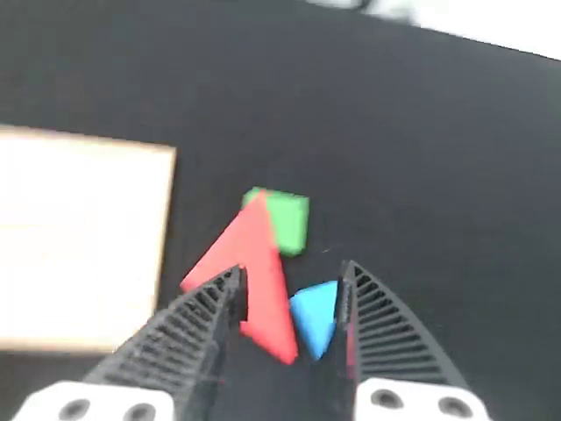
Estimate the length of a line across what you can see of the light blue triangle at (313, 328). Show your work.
True size: about 3.6 cm
Opposite edges: (313, 285), (313, 360)
Size in pixels = 360 - 285 = 75 px
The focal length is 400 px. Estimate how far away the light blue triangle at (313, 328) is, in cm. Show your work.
Distance = focal length * true size / size in pixels = 400 * 3.6 / 75 = 19.2 cm
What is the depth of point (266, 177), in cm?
25.0
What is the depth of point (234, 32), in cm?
31.9
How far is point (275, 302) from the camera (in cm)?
19.7
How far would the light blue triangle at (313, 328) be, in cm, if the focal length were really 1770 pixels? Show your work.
Distance = focal length * true size / size in pixels = 1770 * 3.6 / 75 = 85.0 cm
